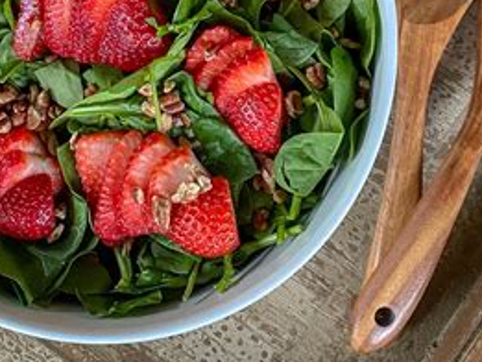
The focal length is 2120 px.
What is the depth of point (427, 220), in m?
1.081
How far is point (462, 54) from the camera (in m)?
1.117
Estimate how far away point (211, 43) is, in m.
1.004
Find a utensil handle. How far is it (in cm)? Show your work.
Location: (407, 135)
Edge pixels: (368, 277), (425, 24)
Size in the image = √((425 − 368)² + (277 − 24)²) = 259 px
Physical size ≈ 13.4 cm
Distance from the camera = focal length × physical size / size in the image = 2120 × 13.4 / 259 = 109.7 cm
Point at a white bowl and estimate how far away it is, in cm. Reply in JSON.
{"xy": [67, 314], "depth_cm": 102.2}
